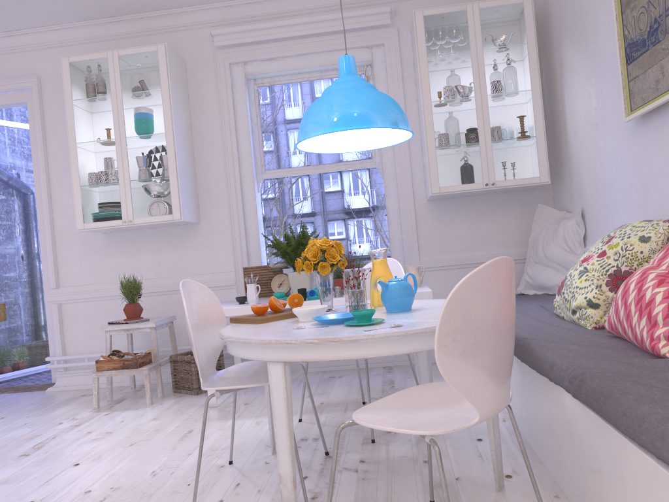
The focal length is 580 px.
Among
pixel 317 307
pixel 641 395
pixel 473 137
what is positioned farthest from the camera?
pixel 473 137

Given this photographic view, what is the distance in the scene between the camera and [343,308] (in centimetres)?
276

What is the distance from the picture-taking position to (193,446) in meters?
2.89

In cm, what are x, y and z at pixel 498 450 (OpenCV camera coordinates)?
(59, 71, 206)

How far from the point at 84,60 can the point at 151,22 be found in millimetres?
663

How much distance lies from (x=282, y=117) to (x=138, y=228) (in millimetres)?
1449

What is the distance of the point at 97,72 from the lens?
14.1 feet

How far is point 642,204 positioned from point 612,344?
3.73 feet

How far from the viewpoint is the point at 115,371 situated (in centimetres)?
388

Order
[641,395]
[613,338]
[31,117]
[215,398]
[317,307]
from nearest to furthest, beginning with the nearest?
[641,395], [613,338], [317,307], [215,398], [31,117]

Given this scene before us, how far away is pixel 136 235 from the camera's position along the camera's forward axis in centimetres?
467

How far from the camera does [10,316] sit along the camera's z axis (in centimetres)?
540

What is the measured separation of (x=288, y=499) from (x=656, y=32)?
236 centimetres

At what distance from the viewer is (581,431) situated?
1.72 m

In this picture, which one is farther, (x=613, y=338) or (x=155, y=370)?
(x=155, y=370)

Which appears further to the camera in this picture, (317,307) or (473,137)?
(473,137)

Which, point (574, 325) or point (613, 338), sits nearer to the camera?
point (613, 338)

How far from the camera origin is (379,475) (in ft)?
7.53

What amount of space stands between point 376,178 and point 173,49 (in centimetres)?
392

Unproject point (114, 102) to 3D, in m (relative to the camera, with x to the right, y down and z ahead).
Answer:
(-1.63, -1.09, 4.28)

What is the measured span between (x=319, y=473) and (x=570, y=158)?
107 inches

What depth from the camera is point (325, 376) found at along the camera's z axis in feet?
14.0

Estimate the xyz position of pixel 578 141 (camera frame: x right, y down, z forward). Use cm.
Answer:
(156, -70, 371)
